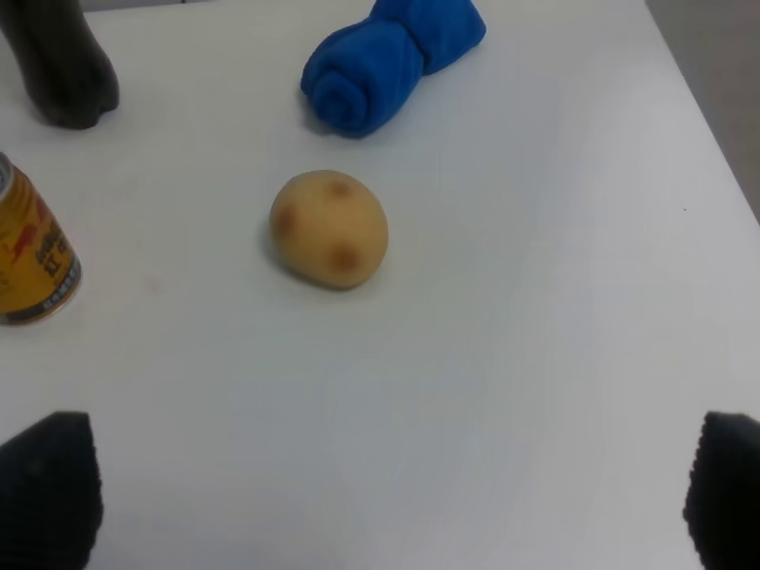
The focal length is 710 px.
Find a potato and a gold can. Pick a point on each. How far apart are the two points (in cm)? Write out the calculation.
Potato: at (330, 229), depth: about 40.7 cm
Gold can: at (30, 255), depth: about 39.4 cm
Offset in the image plane: about 16.4 cm
Depth offset = 40.7 - 39.4 = 1.3 cm
Total distance = sqrt(offset in the image plane^2 + depth offset^2) = sqrt(16.4^2 + 1.3^2) = 16.5 cm
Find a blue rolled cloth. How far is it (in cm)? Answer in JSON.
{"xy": [386, 58], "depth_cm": 49.2}
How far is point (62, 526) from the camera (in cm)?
10.6
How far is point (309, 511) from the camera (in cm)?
36.1
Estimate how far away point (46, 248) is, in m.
0.405
